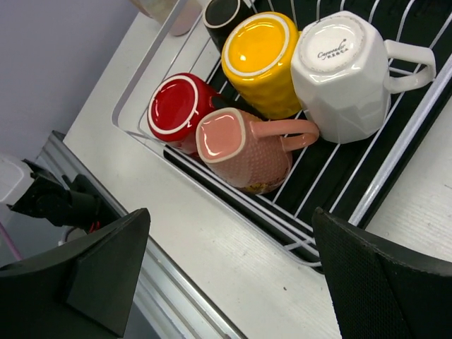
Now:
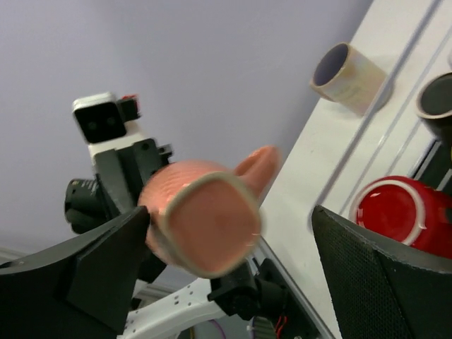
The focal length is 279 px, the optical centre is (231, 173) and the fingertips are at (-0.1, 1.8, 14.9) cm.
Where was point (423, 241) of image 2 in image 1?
[193, 121]
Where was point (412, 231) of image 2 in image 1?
[189, 114]
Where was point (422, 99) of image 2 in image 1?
[207, 12]
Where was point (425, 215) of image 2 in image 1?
[198, 102]
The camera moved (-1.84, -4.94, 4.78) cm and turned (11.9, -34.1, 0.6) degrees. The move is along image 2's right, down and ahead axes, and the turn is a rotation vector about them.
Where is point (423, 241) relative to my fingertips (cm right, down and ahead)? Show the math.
In image 1: (193, 121)
Lens distortion: small
With the camera's turn undone = (193, 121) rotated by (-11.9, 34.1, -0.6) degrees = (369, 179)
Disparity in y = 179 - 241 = -62 px
Pixels from centre = 179 - 173 = 6 px
Depth = (focal length * move down - pixels from centre * move ahead) / disparity = (279 * (-4.94) - 6 * 4.78) / (-62) = (-1378.26 - 28.68) / (-62) = -1406.94 / (-62) = 22.7 cm
Right of the camera: about 15.9 cm
Down from the camera: about 5.6 cm
Offset = (right, down, depth) - fingertips = (15.9, 5.6, 22.7) - (-0.1, 1.8, 14.9) = (16.0, 3.8, 7.8) cm
Would closing now pinch that exact spot? no
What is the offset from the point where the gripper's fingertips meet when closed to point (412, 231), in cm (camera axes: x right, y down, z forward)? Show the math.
In image 1: (189, 114)
Lens distortion: small
With the camera's turn undone = (189, 114) rotated by (-11.9, 34.1, -0.6) degrees = (364, 171)
Disparity in y = 171 - 231 = -60 px
Pixels from centre = 171 - 173 = -2 px
Depth = (focal length * move down - pixels from centre * move ahead) / disparity = (279 * (-4.94) - (-2) * 4.78) / (-60) = (-1378.26 - (-9.56)) / (-60) = -1368.7 / (-60) = 22.8 cm
Right of the camera: about 15.0 cm
Down from the camera: about 4.8 cm
Offset = (right, down, depth) - fingertips = (15.0, 4.8, 22.8) - (-0.1, 1.8, 14.9) = (15.1, 3.0, 7.9) cm
Would closing now pinch that exact spot? no
